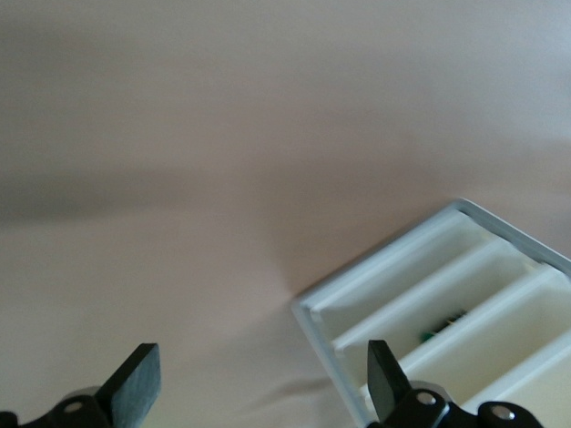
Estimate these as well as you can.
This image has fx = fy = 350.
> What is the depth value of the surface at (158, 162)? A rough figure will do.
The camera is 0.32 metres from the surface at (158, 162).
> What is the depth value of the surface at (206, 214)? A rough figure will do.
The camera is 0.37 metres from the surface at (206, 214).
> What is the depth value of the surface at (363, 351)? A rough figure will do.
The camera is 0.40 metres from the surface at (363, 351).
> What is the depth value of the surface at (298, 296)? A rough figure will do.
The camera is 0.48 metres from the surface at (298, 296).
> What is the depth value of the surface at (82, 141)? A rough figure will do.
The camera is 0.29 metres from the surface at (82, 141).
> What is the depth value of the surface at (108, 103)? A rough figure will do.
The camera is 0.28 metres from the surface at (108, 103).
